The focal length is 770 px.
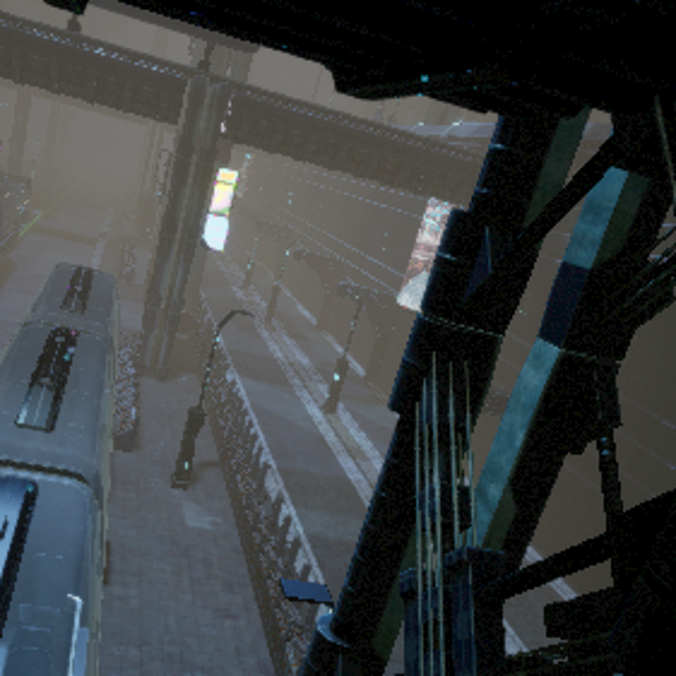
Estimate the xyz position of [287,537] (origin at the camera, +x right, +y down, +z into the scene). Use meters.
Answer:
(-1.52, 5.81, 21.51)

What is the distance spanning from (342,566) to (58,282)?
1350 cm

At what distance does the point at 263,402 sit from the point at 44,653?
1024 inches

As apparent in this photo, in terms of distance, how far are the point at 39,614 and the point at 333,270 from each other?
4505cm

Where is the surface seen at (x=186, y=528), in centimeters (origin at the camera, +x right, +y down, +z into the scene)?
(-420, 525, 2026)

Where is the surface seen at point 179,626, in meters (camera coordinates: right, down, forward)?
(-3.48, 6.29, 15.78)

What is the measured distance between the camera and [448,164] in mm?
32661

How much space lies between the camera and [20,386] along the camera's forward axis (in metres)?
15.3

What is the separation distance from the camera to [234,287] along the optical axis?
203 feet

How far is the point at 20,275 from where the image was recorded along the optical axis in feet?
163

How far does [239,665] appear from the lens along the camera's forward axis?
15122 millimetres

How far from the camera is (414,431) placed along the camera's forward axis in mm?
4791

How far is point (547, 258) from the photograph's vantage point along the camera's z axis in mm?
29906

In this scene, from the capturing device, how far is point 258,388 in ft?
117

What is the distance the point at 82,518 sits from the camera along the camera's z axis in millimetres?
10602
